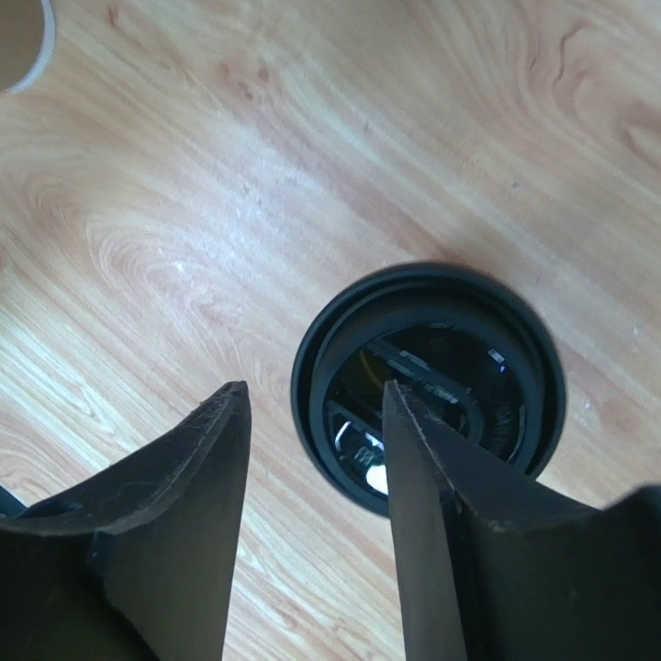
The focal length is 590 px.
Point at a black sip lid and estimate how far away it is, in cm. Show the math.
Pixel: (453, 365)
Edge pixels: (293, 417), (555, 348)
Apparent span = sqrt((555 - 293)^2 + (417 - 348)^2) = 271 px
Actual span: about 8.7 cm
Depth = focal length * actual span / apparent span = 590 * 8.7 / 271 = 18.9 cm
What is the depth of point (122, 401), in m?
0.324
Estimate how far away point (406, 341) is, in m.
0.175
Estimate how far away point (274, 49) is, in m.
0.266
